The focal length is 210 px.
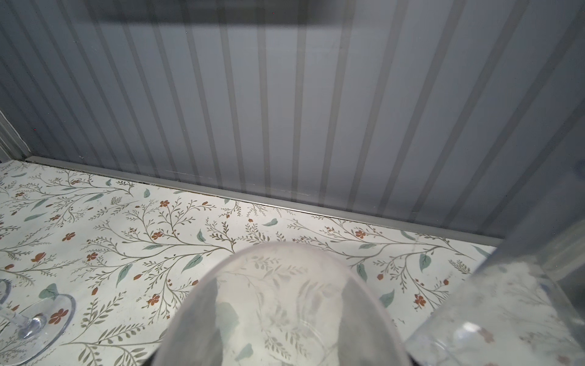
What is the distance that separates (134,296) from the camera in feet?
0.88

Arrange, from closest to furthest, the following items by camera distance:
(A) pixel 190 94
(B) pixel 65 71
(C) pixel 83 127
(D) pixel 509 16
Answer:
(D) pixel 509 16, (A) pixel 190 94, (B) pixel 65 71, (C) pixel 83 127

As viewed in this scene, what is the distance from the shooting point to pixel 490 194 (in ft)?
1.06

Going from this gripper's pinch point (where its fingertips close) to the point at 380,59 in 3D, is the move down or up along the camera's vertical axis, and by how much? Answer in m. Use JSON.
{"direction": "up", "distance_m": 0.194}

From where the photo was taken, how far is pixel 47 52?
38.5cm

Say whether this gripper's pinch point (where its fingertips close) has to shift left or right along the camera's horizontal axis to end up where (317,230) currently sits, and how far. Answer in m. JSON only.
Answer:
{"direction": "right", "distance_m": 0.062}

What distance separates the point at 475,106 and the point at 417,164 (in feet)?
0.32

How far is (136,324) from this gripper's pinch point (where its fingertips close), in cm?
25.4

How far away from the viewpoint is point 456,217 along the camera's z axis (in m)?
0.36

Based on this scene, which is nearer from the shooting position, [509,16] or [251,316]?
[251,316]

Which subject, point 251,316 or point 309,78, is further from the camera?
point 309,78

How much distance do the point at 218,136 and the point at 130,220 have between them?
21.2 centimetres

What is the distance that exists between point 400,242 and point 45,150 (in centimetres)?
88.7

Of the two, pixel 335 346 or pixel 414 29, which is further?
pixel 414 29

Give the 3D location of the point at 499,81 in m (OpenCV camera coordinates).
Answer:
(0.263, -0.109, 0.247)

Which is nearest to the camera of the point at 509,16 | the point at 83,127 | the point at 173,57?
the point at 509,16

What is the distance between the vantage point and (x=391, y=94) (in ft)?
0.93

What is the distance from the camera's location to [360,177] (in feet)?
1.20

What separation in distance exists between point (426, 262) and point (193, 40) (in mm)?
467

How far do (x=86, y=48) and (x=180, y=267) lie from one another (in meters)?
0.40

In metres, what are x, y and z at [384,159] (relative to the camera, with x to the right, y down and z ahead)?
(0.169, -0.028, 0.337)

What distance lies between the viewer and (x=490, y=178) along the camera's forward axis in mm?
310

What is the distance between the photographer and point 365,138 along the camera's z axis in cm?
32.5

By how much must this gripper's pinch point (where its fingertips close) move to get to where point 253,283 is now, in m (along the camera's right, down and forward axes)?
(-0.012, -0.004, 0.002)

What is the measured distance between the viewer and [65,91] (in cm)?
42.8

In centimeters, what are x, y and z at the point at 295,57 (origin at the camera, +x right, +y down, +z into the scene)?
(2.0, -15.8, 28.7)

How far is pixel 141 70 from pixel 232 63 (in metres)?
0.18
